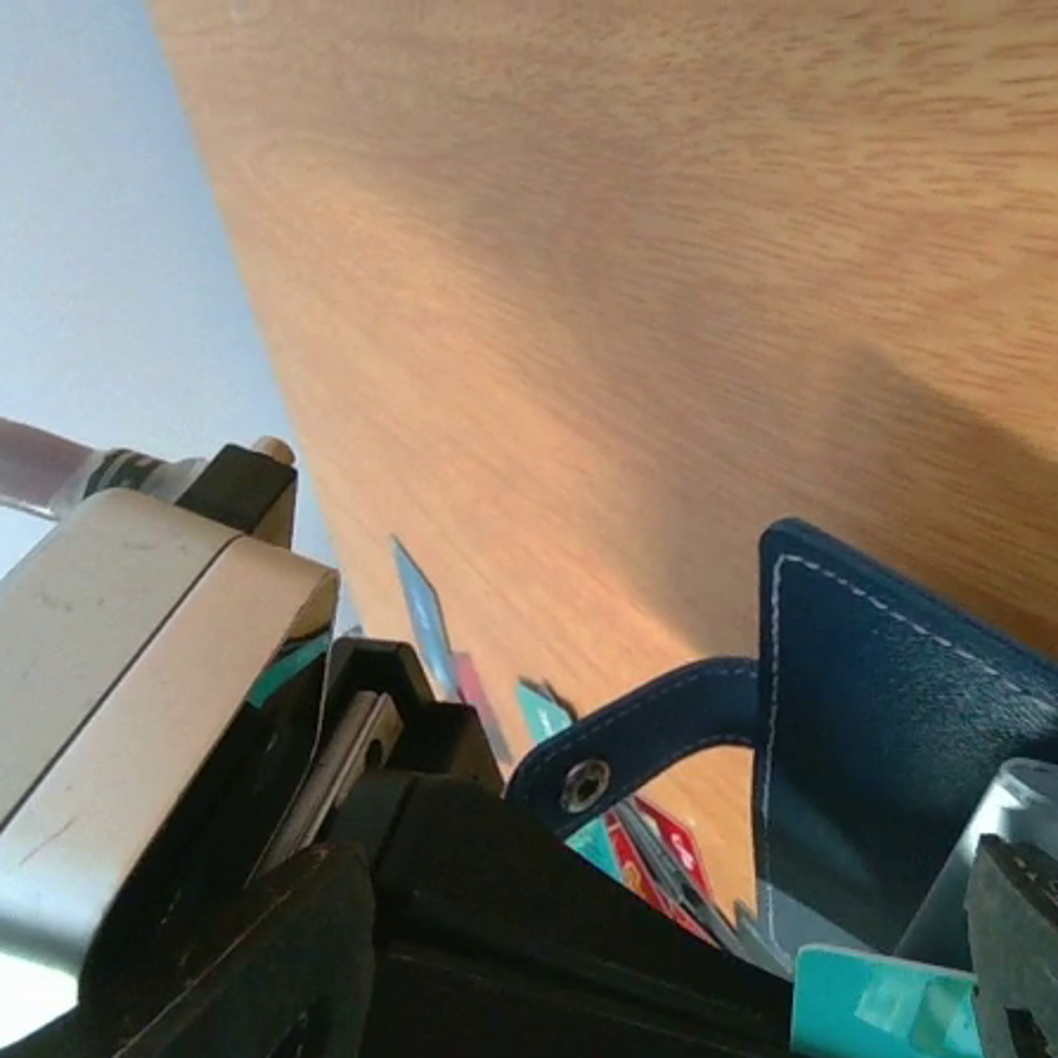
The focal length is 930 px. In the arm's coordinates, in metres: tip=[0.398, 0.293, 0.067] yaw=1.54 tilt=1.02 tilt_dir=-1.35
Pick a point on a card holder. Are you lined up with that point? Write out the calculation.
Card holder: pixel (884, 704)
Going straight down, the gripper lands at: (931, 742)
Gap right in the picture ≈ -0.007 m
Gap up in the picture ≈ 0.001 m
Picture right, in the arm's axes = (cos(yaw), sin(yaw)) = (cos(1.54), sin(1.54)) = (0.031, 1.000)
Picture up, in the arm's axes = (-sin(yaw), cos(yaw)) = (-1.000, 0.031)
Move = gap right · picture right + gap up · picture up = -0.007 · (0.031, 1.000) + 0.001 · (-1.000, 0.031) = (-0.001, -0.007) m
Target = tip + move = (0.398, 0.293) + (-0.001, -0.007) = (0.397, 0.286) m
Distance to move = √((-0.001)² + (-0.007)²) = 0.007 m
Lined up (within 0.02 m)? 0.007 < 0.02, so yes
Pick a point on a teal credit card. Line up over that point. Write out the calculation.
Teal credit card: pixel (893, 1018)
Going straight down, the gripper lands at: (931, 742)
Gap right in the picture ≈ 0.016 m (measured parallel to the ground, though from here the point appears left of the landing spot)
Gap up in the picture ≈ -0.025 m
Picture right, in the arm's axes = (cos(yaw), sin(yaw)) = (cos(1.54), sin(1.54)) = (0.031, 1.000)
Picture up, in the arm's axes = (-sin(yaw), cos(yaw)) = (-1.000, 0.031)
Move = gap right · picture right + gap up · picture up = 0.016 · (0.031, 1.000) + (-0.025) · (-1.000, 0.031) = (0.025, 0.015) m
Target = tip + move = (0.398, 0.293) + (0.025, 0.015) = (0.423, 0.308) m
Distance to move = √(0.025² + 0.015²) = 0.029 m
Lined up before the move (within 0.02 m)? 0.029 ≥ 0.02, so no
